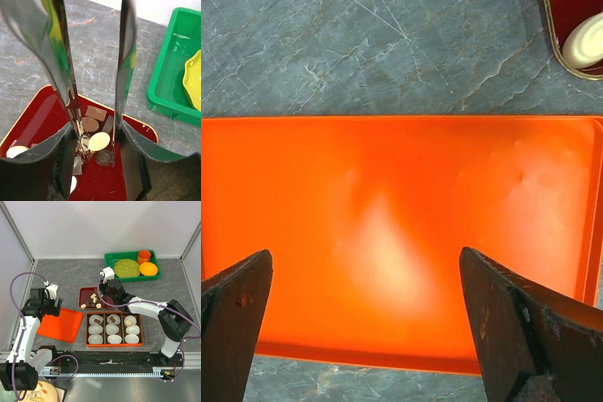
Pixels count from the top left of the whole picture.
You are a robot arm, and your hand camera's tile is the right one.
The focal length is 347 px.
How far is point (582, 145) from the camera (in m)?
0.243
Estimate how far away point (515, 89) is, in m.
0.244
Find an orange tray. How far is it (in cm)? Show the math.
Position in the image: (390, 176)
Edge pixels: (397, 116), (397, 367)
Size in the image = 367 - 116 = 251 px
Real size: about 20.8 cm
Depth = focal length * real size / size in the image = 347 * 20.8 / 251 = 28.8 cm
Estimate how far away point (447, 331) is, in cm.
28.6
